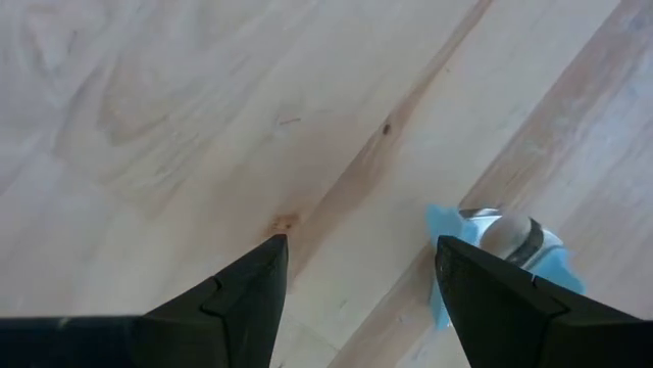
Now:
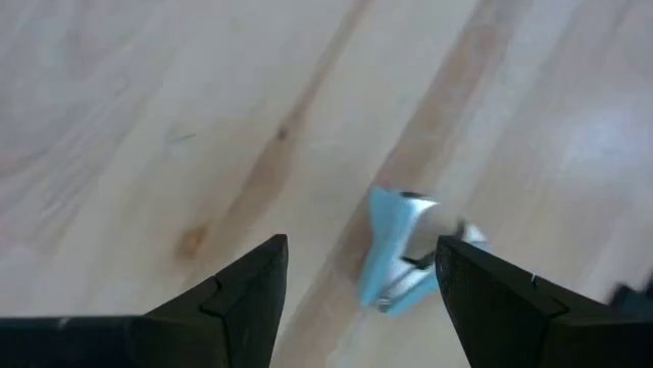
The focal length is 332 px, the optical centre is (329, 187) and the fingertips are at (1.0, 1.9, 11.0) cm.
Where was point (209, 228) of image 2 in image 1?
[301, 215]
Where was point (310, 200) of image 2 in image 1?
[402, 203]
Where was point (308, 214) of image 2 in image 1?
[397, 216]
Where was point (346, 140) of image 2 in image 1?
[449, 144]
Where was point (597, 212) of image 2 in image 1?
out of view
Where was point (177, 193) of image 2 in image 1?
[274, 177]
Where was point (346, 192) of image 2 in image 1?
[440, 199]
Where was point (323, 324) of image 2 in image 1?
[395, 330]
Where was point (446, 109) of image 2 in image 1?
[559, 122]
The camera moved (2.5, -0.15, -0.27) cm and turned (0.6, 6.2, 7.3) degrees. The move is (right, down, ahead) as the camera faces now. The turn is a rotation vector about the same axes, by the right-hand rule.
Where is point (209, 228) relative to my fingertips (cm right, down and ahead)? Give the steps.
Same point in image 1: (301, 215)
Lens distortion: small
Corrected for the turn = (301, 215) rotated by (-0.6, -6.2, -7.3) degrees = (268, 225)
Disparity in x = 268 - 209 = 59 px
Pixels from centre = 268 - 329 = -61 px
Depth = (focal length * move right - pixels from centre * move ahead) / disparity = (332 * 2.5 - (-61) * (-0.27)) / 59 = (830 - 16.47) / 59 = 813.53 / 59 = 13.8 cm
Right of the camera = (x - centre x) * depth / focal length = (209 - 329) * 13.8 / 332 = -5.0 cm
Down from the camera = (y - centre y) * depth / focal length = (228 - 187) * 13.8 / 332 = 1.7 cm
Offset = (right, down, depth) - fingertips = (-5.0, 1.7, 13.8) - (1.0, 1.9, 11.0) = (-6.0, -0.2, 2.8) cm
Is that point where the fingertips would close? no
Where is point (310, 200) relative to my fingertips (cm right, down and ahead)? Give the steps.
Same point in image 1: (402, 203)
Lens distortion: small
Corrected for the turn = (402, 203) rotated by (-0.6, -6.2, -7.3) degrees = (367, 199)
Disparity in x = 367 - 310 = 57 px
Pixels from centre = 367 - 329 = 38 px
Depth = (focal length * move right - pixels from centre * move ahead) / disparity = (332 * 2.5 - 38 * (-0.27)) / 57 = (830 - (-10.26)) / 57 = 840.26 / 57 = 14.7 cm
Right of the camera = (x - centre x) * depth / focal length = (310 - 329) * 14.7 / 332 = -0.8 cm
Down from the camera = (y - centre y) * depth / focal length = (200 - 187) * 14.7 / 332 = 0.6 cm
Offset = (right, down, depth) - fingertips = (-0.8, 0.6, 14.7) - (1.0, 1.9, 11.0) = (-1.8, -1.3, 3.7) cm
Is that point where the fingertips would close? no
